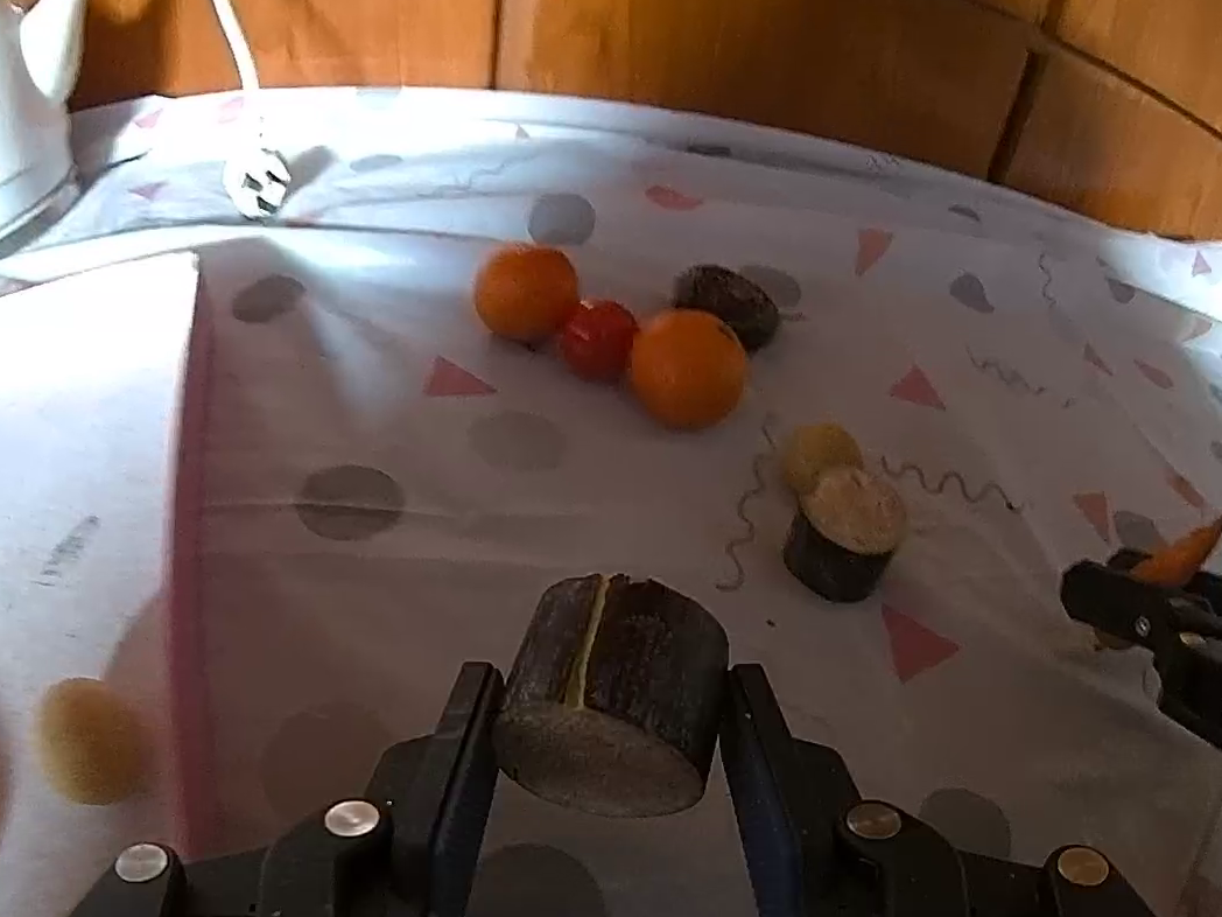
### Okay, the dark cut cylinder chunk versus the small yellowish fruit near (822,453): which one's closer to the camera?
The dark cut cylinder chunk is in front.

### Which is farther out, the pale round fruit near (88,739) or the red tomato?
The red tomato is deeper.

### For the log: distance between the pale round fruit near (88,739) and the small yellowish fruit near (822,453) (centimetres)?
Approximately 21.2 centimetres.

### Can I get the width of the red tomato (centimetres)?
It's about 2.5 centimetres across.

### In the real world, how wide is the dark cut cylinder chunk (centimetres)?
About 3.3 centimetres.

